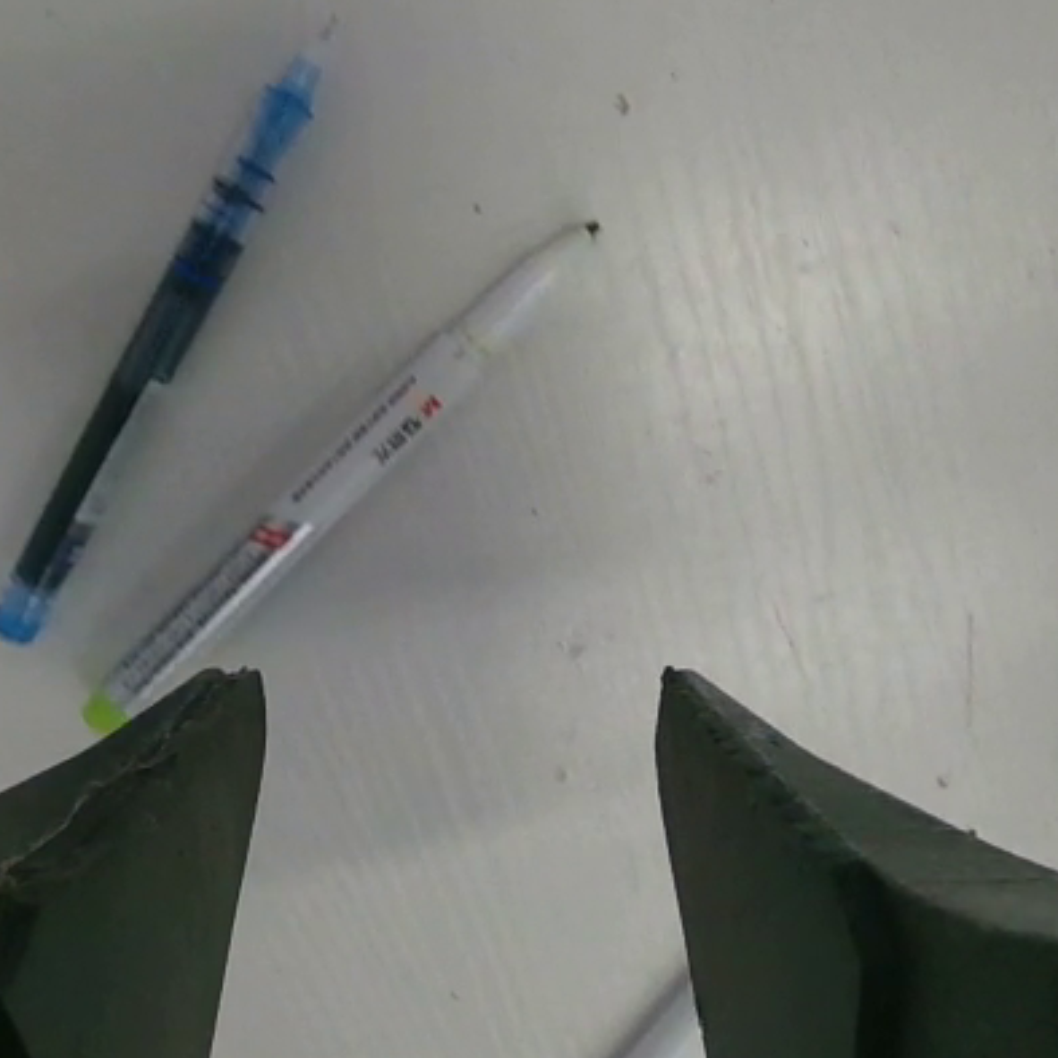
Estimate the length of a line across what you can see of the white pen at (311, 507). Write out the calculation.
True size ≈ 13.0 cm
Edge pixels: (97, 730), (587, 223)
Apparent size = √((587 − 97)² + (730 − 223)²) = 705 px
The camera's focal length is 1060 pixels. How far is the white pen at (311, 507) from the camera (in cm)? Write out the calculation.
Distance from the camera = focal length × true size ÷ apparent size = 1060 × 13.0 ÷ 705 = 19.5 cm
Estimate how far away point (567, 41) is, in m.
0.174
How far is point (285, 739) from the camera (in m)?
0.210
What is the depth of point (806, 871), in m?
0.084
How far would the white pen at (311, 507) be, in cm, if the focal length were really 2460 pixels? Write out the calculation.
Distance from the camera = focal length × true size ÷ apparent size = 2460 × 13.0 ÷ 705 = 45.4 cm
